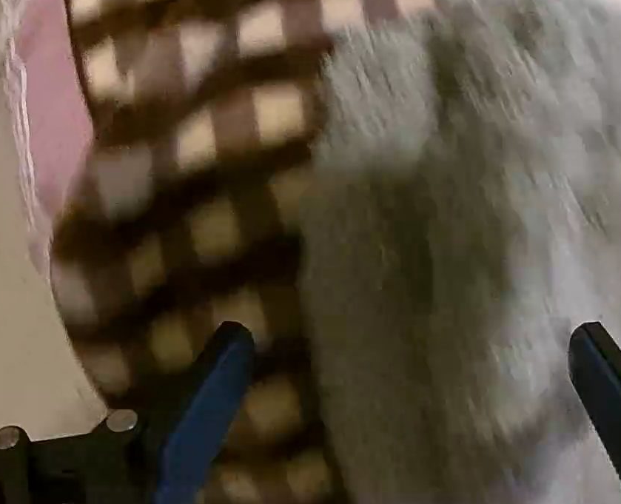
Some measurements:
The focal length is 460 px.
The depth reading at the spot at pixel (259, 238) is 0.147 m.
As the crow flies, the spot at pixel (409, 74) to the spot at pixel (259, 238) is 0.074 m.
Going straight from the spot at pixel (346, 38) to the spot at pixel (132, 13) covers 0.078 m.
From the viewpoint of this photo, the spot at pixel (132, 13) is 0.134 m away.
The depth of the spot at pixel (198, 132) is 0.141 m.
